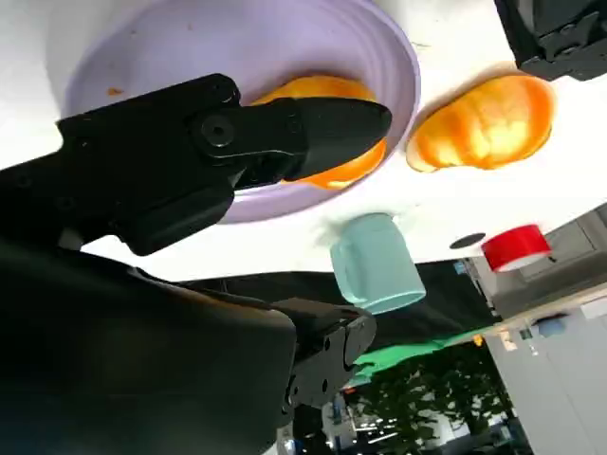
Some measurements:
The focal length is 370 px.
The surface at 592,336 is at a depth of 1789 mm.
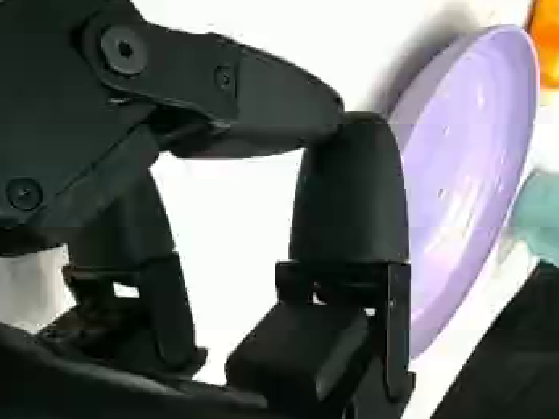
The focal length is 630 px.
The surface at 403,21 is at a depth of 284 mm.
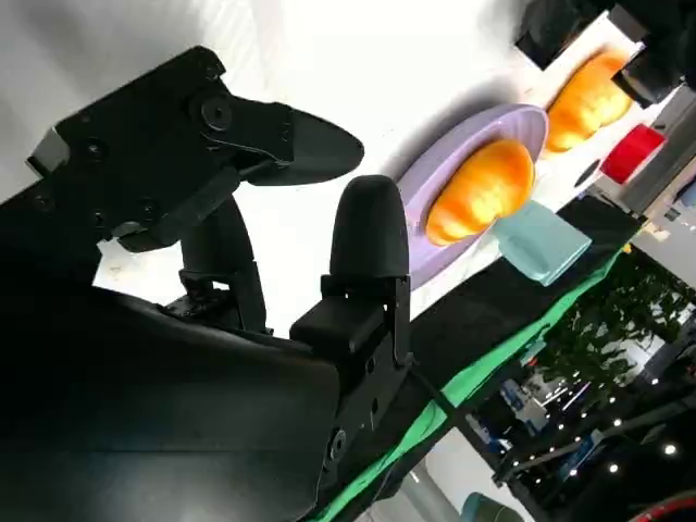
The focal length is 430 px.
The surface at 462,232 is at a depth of 346 mm.
